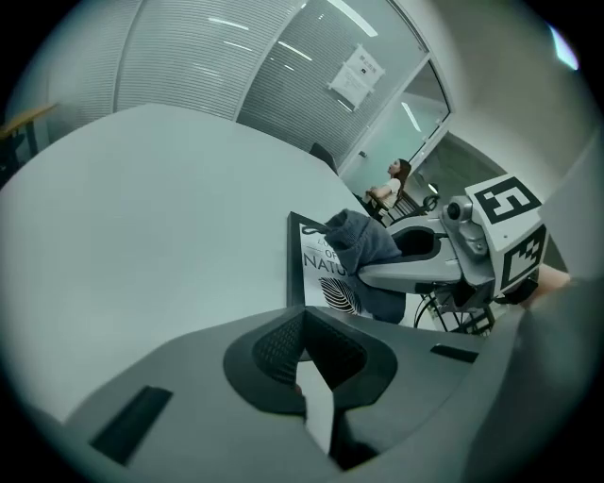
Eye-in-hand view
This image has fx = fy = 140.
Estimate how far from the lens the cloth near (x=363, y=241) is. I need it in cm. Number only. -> 12.3
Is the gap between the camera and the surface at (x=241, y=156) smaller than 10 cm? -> nope
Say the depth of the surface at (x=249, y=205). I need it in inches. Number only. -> 7.9
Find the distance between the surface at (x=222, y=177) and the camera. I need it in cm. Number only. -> 20.8
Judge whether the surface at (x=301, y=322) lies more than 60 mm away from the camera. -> yep
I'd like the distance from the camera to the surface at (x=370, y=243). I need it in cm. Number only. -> 12.6
